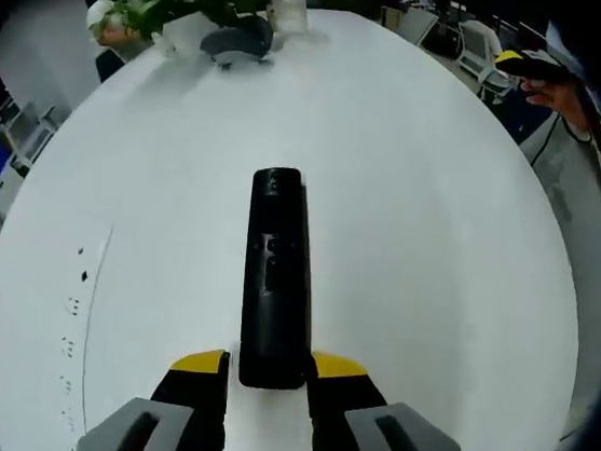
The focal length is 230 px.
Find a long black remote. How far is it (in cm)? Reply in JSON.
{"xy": [274, 338], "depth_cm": 11.6}
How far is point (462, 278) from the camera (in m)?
0.130
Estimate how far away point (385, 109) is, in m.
0.226
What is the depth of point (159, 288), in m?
0.160
